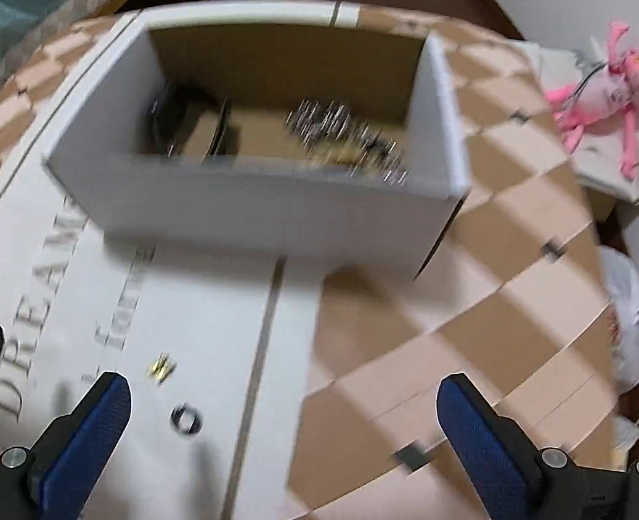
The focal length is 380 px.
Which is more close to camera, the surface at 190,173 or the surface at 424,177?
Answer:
surface at 190,173
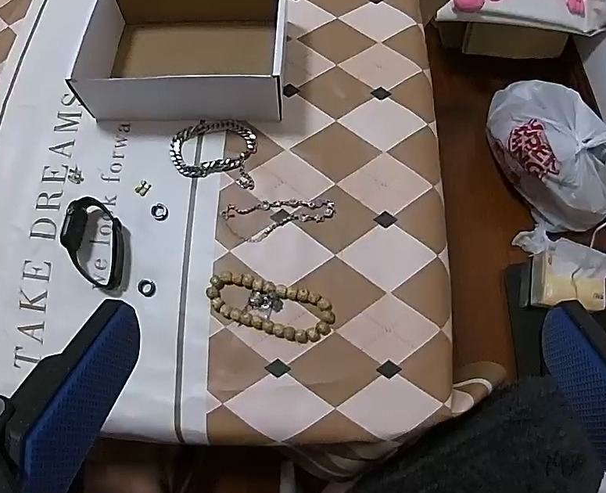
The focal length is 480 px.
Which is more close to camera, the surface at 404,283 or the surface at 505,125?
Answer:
surface at 404,283
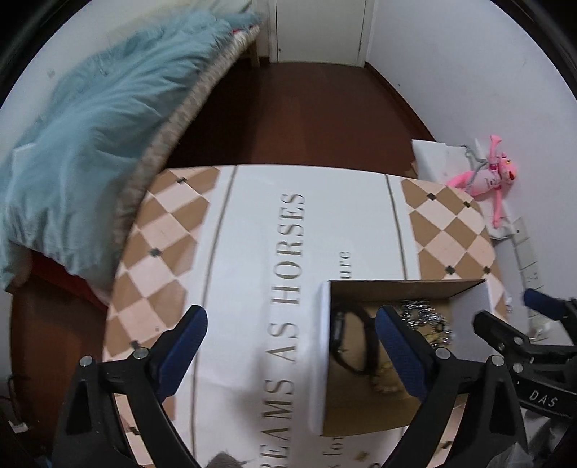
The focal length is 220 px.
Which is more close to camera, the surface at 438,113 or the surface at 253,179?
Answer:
surface at 253,179
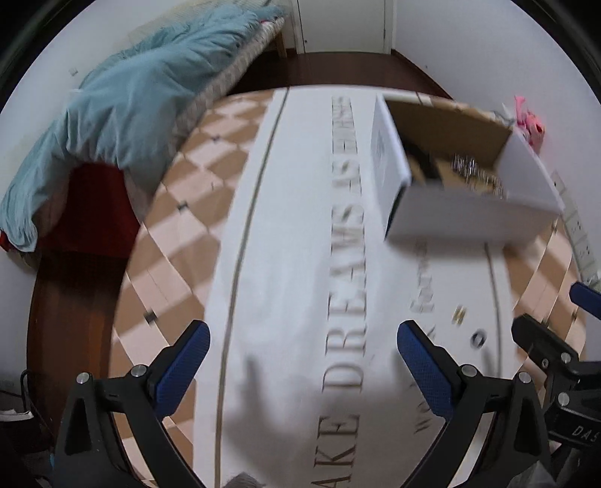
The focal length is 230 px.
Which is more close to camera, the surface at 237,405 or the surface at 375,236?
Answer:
surface at 237,405
